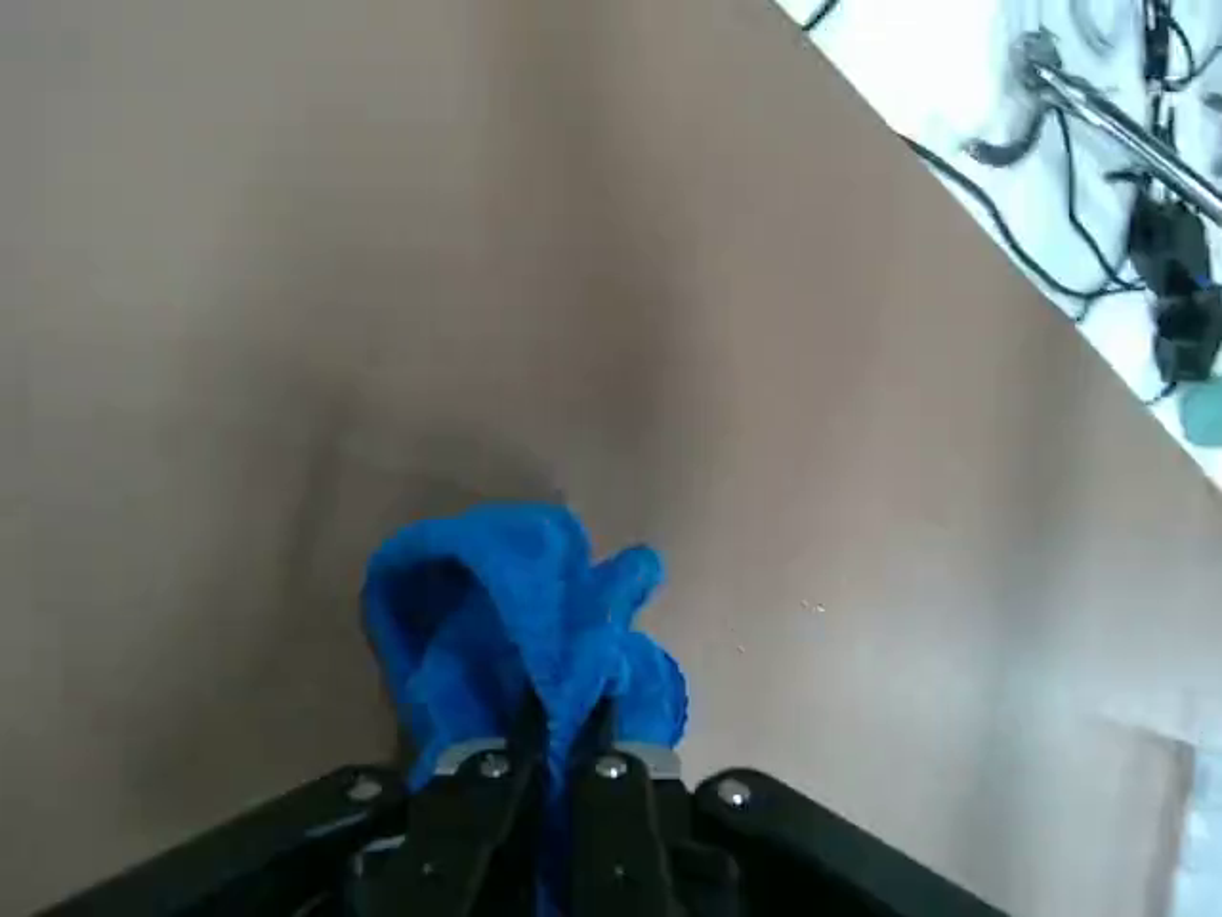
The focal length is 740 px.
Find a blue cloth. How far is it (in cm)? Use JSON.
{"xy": [489, 602], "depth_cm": 14.9}
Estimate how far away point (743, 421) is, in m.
0.297
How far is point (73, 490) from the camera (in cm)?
16.0
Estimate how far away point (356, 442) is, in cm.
19.9
